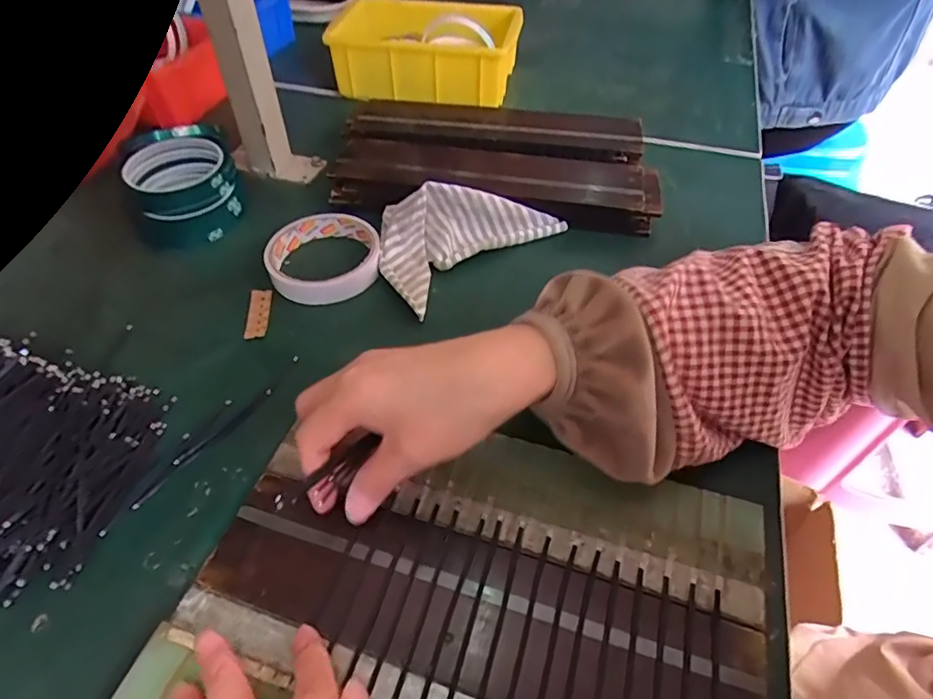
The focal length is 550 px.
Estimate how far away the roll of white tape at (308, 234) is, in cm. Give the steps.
Edge pixels: (263, 259), (378, 259)
Real span ≈ 9.1 cm
Span in pixels = 378 - 263 = 115 px
Distance = focal length × real span / span in pixels = 550 × 9.1 / 115 = 43.5 cm
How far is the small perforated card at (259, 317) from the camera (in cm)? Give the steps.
Edge pixels: (262, 289), (254, 339)
Real span ≈ 3.7 cm
Span in pixels = √((262 - 254)² + (339 - 289)²) = 51 px
Distance = focal length × real span / span in pixels = 550 × 3.7 / 51 = 39.9 cm
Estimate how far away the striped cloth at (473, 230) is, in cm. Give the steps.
Edge pixels: (418, 317), (566, 222)
Real span ≈ 14.3 cm
Span in pixels = √((566 - 418)² + (317 - 222)²) = 176 px
Distance = focal length × real span / span in pixels = 550 × 14.3 / 176 = 44.7 cm
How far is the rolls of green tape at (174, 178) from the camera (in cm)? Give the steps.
Edge pixels: (181, 125), (181, 248)
Real span ≈ 10.8 cm
Span in pixels = 248 - 125 = 123 px
Distance = focal length × real span / span in pixels = 550 × 10.8 / 123 = 48.3 cm
